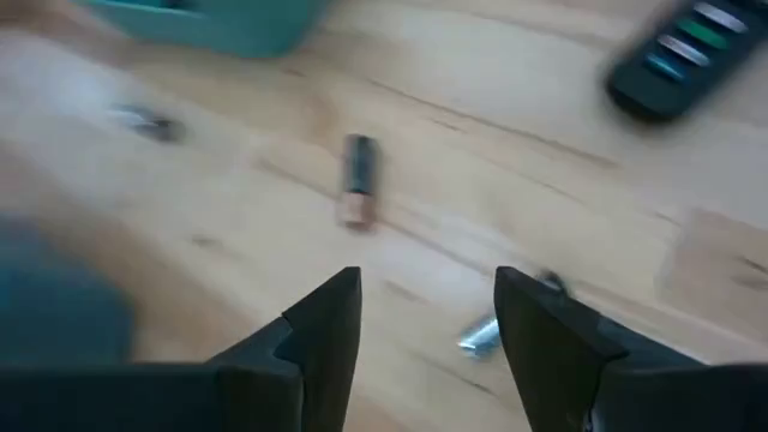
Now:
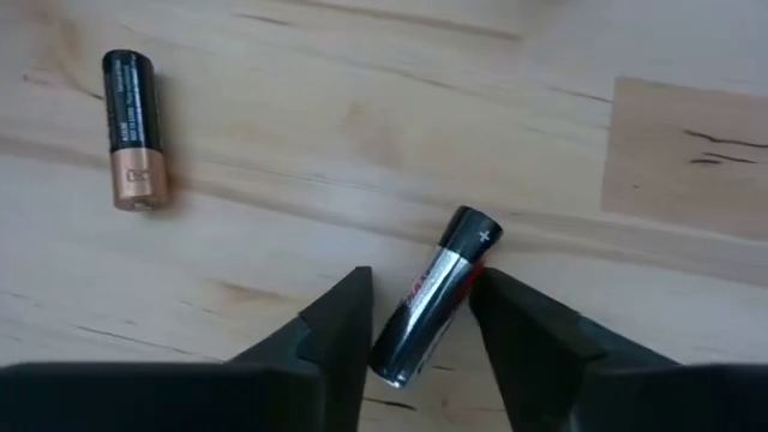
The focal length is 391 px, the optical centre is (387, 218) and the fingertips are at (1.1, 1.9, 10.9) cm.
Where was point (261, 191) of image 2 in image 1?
[422, 233]
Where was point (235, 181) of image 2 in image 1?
[409, 224]
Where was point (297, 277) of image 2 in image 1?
[430, 289]
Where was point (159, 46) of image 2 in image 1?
[380, 132]
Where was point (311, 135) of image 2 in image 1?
[460, 205]
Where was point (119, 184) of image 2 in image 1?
[346, 212]
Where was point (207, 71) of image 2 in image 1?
[406, 153]
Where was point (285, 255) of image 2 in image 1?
[427, 274]
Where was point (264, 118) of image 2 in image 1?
[434, 189]
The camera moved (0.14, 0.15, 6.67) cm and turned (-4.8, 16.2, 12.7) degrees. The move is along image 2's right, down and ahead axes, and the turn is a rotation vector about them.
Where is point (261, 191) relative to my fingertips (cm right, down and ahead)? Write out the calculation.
Same point in image 1: (422, 233)
Lens distortion: small
Without the rotation = (422, 233) rotated by (4.8, -16.2, -12.7) degrees = (310, 204)
Disparity in x = 310 - 261 = 49 px
Pixels from centre = 310 - 387 = -77 px
Depth = (focal length · move right - pixels from centre · move ahead) / disparity = (391 · 0.14 - (-77) · 6.67) / 49 = (54.74 - (-513.59)) / 49 = 568.33 / 49 = 11.6 cm
Right of the camera = (x - centre x) · depth / focal length = (261 - 387) · 11.6 / 391 = -3.7 cm
Down from the camera = (y - centre y) · depth / focal length = (191 - 218) · 11.6 / 391 = -0.8 cm
Offset = (right, down, depth) - fingertips = (-3.7, -0.8, 11.6) - (1.1, 1.9, 10.9) = (-4.8, -2.7, 0.7) cm
Would the fingertips close on that exact spot? no
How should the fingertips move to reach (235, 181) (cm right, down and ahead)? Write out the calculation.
Same point in image 1: (409, 224)
Lens distortion: small
Without the rotation = (409, 224) rotated by (4.8, -16.2, -12.7) degrees = (295, 198)
Disparity in x = 295 - 235 = 60 px
Pixels from centre = 295 - 387 = -92 px
Depth = (focal length · move right - pixels from centre · move ahead) / disparity = (391 · 0.14 - (-92) · 6.67) / 60 = (54.74 - (-613.64)) / 60 = 668.38 / 60 = 11.1 cm
Right of the camera = (x - centre x) · depth / focal length = (235 - 387) · 11.1 / 391 = -4.3 cm
Down from the camera = (y - centre y) · depth / focal length = (181 - 218) · 11.1 / 391 = -1.1 cm
Offset = (right, down, depth) - fingertips = (-4.3, -1.1, 11.1) - (1.1, 1.9, 10.9) = (-5.4, -3.0, 0.2) cm
Would the fingertips close on that exact spot? no
